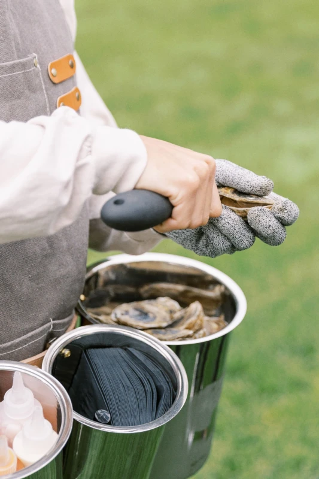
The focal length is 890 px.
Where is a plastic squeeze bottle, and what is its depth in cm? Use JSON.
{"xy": [35, 439], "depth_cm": 100.8}
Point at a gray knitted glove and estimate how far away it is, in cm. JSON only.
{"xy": [233, 223], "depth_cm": 116.6}
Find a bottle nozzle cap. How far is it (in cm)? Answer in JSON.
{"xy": [18, 399], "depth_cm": 103.6}
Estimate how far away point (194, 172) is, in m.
1.052
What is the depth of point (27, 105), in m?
1.127
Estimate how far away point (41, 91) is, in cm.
115.9
